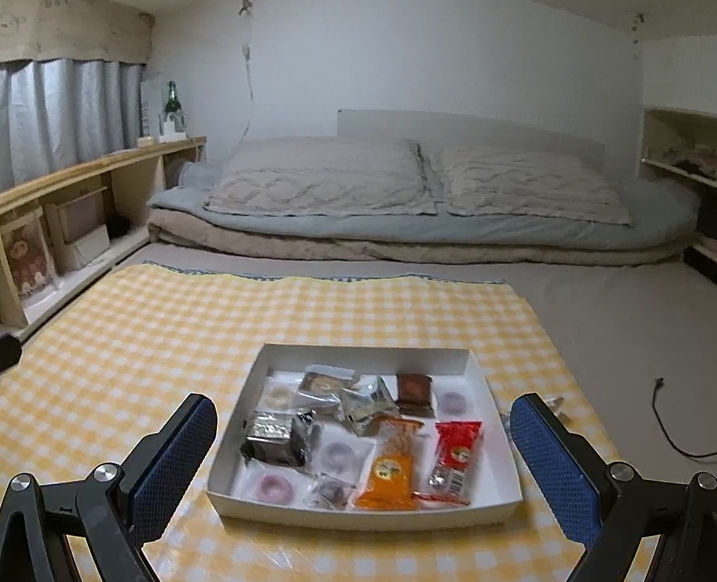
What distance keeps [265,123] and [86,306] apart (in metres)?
1.102

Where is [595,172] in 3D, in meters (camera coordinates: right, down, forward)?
(0.998, -0.503, 1.192)

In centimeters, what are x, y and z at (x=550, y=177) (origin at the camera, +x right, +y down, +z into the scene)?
(70.4, -42.1, 112.1)

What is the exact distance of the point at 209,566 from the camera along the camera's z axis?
0.847ft

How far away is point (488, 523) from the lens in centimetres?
31.4

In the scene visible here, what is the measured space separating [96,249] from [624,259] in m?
1.785

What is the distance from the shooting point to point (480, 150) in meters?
1.236

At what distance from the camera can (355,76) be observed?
129.5cm

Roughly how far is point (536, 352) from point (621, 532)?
0.631 meters

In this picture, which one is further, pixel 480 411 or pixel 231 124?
pixel 231 124

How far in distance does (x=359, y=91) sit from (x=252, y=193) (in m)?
0.662

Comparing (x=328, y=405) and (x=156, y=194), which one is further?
(x=156, y=194)

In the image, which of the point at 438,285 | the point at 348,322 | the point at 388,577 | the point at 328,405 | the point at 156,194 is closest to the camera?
the point at 388,577

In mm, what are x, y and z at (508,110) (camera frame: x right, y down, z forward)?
(650, -791, 1303)

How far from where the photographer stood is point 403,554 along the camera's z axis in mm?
289

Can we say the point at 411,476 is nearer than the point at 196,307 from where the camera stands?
Yes

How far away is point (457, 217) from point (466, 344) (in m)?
0.535

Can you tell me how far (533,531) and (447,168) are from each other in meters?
1.145

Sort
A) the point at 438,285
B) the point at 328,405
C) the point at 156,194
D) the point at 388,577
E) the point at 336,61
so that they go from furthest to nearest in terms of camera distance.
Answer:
the point at 336,61, the point at 156,194, the point at 438,285, the point at 328,405, the point at 388,577

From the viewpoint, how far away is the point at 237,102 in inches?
53.46

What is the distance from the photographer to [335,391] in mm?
478

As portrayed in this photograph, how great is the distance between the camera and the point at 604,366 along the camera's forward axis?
561 millimetres

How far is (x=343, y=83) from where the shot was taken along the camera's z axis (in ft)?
4.301
